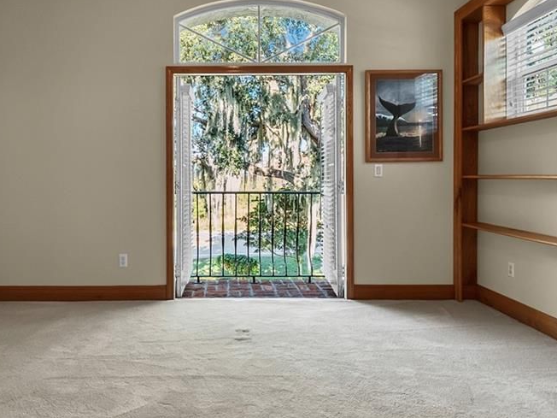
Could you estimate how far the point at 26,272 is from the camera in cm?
361

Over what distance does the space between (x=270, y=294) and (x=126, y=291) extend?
1313 mm

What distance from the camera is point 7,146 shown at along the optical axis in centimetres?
353

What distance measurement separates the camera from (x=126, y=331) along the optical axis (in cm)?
299

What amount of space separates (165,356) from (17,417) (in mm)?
866

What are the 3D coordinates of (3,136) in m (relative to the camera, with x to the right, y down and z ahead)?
(-2.36, -0.62, 3.53)

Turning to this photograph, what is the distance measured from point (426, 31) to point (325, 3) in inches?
35.6

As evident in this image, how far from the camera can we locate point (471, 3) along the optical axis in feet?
11.7

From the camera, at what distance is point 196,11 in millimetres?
3730

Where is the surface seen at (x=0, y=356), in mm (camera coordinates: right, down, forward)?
(-1635, 867, 2474)

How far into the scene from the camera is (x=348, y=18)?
150 inches

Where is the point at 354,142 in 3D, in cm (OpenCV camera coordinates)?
(65, -59, 387)

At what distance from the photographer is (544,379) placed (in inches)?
96.9

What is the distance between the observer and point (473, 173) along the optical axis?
3.91 meters

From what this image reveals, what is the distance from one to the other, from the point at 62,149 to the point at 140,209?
0.85 m

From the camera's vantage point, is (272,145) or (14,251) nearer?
(14,251)

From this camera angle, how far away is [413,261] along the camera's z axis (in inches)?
157

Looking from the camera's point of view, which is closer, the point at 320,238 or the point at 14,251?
the point at 14,251

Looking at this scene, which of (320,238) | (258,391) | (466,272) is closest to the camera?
(258,391)

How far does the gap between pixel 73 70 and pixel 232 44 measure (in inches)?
56.0

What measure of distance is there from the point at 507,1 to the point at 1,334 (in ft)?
14.4

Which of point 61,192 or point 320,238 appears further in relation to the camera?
point 320,238

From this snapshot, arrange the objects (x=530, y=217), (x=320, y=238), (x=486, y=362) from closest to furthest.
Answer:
(x=486, y=362) < (x=530, y=217) < (x=320, y=238)
